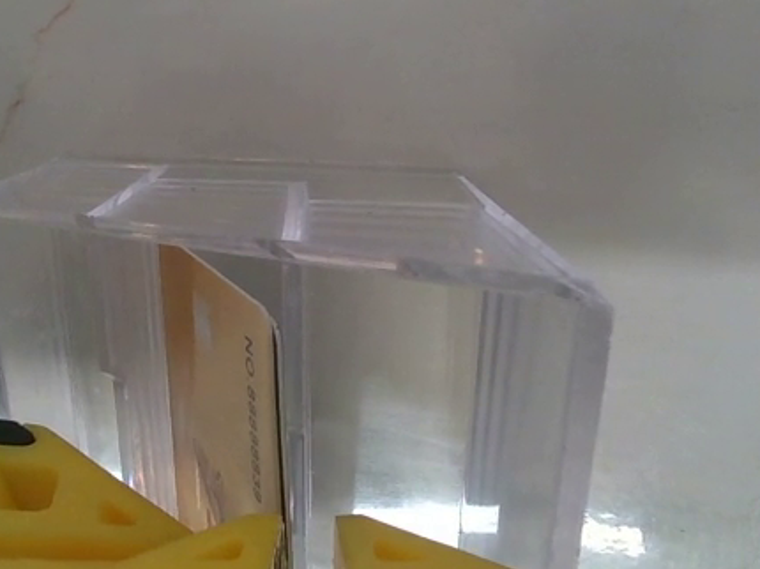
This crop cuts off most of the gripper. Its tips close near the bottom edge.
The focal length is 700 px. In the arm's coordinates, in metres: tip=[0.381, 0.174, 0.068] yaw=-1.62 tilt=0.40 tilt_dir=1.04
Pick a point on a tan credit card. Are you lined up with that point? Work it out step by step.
Tan credit card: pixel (237, 380)
Spot straight below the gripper: (401, 390)
Error right in the picture ≈ -0.016 m
Error up in the picture ≈ 0.017 m
Picture right, in the arm's axes = (cos(yaw), sin(yaw)) = (cos(-1.62), sin(-1.62)) = (-0.049, -0.999)
Picture up, in the arm's axes = (-sin(yaw), cos(yaw)) = (0.999, -0.049)
Move = error right * picture right + error up * picture up = -0.016 * (-0.049, -0.999) + 0.017 * (0.999, -0.049) = (0.018, 0.015) m
Target = tip + move = (0.381, 0.174) + (0.018, 0.015) = (0.399, 0.189) m
Length of the move = sqrt(0.018^2 + 0.015^2) = 0.023 m
Lined up (within 0.02 m)? 0.023 >= 0.02, so no
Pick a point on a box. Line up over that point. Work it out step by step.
Box: pixel (446, 345)
Spot straight below the gripper: (401, 390)
Error right in the picture ≈ 0.008 m
Error up in the picture ≈ 0.011 m
Picture right, in the arm's axes = (cos(yaw), sin(yaw)) = (cos(-1.62), sin(-1.62)) = (-0.049, -0.999)
Picture up, in the arm's axes = (-sin(yaw), cos(yaw)) = (0.999, -0.049)
Move = error right * picture right + error up * picture up = 0.008 * (-0.049, -0.999) + 0.011 * (0.999, -0.049) = (0.011, -0.009) m
Target = tip + move = (0.381, 0.174) + (0.011, -0.009) = (0.392, 0.165) m
Length of the move = sqrt(0.011^2 + (-0.009)^2) = 0.014 m
Already lined up (within 0.02 m)? 0.014 < 0.02, so yes
